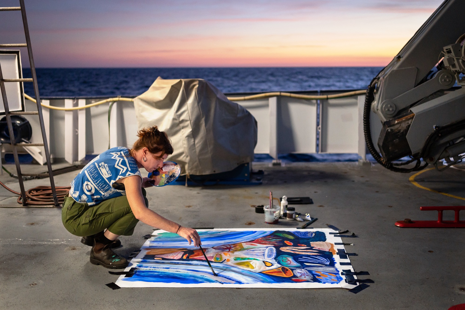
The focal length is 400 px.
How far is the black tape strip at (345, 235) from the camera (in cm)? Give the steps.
Edges: (333, 235), (355, 234)
Actual size ≈ 19.3 cm
Size in the image = √((355 - 333)² + (235 - 234)²) = 22 px
Distance = focal length · actual size / size in the image = 400 · 19.3 / 22 = 350.9 cm
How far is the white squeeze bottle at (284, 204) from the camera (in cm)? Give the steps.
Edges: (285, 195), (283, 216)
Actual size ≈ 21.8 cm
Size in the image = √((285 - 283)² + (216 - 195)²) = 21 px
Distance = focal length · actual size / size in the image = 400 · 21.8 / 21 = 415.2 cm
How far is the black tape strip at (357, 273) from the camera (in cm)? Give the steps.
Edges: (341, 272), (368, 272)
Actual size ≈ 19.2 cm
Size in the image = 368 - 341 = 27 px
Distance = focal length · actual size / size in the image = 400 · 19.2 / 27 = 284.4 cm
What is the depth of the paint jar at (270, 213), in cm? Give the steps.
Edges: (268, 205), (268, 223)
Actual size ≈ 17.9 cm
Size in the image = 223 - 205 = 18 px
Distance = focal length · actual size / size in the image = 400 · 17.9 / 18 = 397.8 cm
